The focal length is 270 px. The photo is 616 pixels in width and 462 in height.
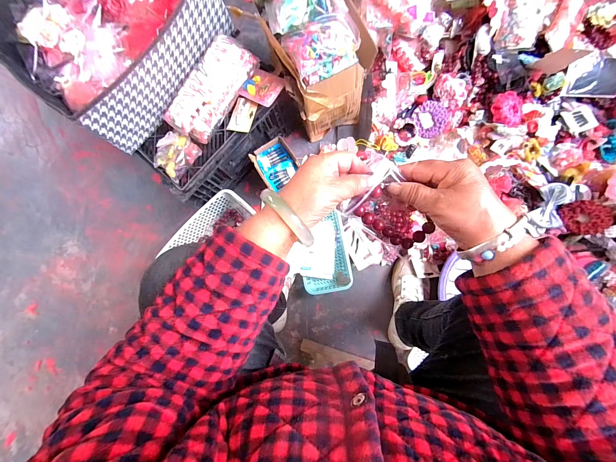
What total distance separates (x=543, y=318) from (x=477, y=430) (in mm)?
108

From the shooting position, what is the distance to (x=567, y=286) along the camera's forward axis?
211 millimetres

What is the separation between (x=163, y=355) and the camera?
0.795 ft

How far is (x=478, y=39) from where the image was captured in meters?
0.715

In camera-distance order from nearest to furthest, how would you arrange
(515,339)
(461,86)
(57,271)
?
(515,339), (461,86), (57,271)

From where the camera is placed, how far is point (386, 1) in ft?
2.453

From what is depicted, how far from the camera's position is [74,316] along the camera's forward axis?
0.872 meters

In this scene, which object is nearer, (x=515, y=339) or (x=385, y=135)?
(x=515, y=339)

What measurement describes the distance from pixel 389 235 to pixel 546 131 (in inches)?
29.24

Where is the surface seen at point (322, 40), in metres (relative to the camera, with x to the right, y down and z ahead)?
(0.028, -0.376, 0.530)

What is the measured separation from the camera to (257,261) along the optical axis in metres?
0.250

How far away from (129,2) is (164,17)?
0.075 m

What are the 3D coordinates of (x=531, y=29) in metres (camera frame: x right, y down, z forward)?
(0.586, -0.529, 0.705)

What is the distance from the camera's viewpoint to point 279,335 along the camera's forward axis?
0.752m

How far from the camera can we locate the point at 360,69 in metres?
0.580

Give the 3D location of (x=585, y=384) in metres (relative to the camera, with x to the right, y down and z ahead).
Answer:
(0.210, 0.116, 0.204)

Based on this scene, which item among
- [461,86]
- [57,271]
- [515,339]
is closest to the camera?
[515,339]

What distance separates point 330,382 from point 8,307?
1186 millimetres

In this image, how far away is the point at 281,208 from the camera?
0.847 feet

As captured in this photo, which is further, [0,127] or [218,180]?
[0,127]

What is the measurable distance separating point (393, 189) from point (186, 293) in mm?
227

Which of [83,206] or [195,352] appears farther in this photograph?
[83,206]

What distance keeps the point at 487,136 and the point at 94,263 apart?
1.228 metres
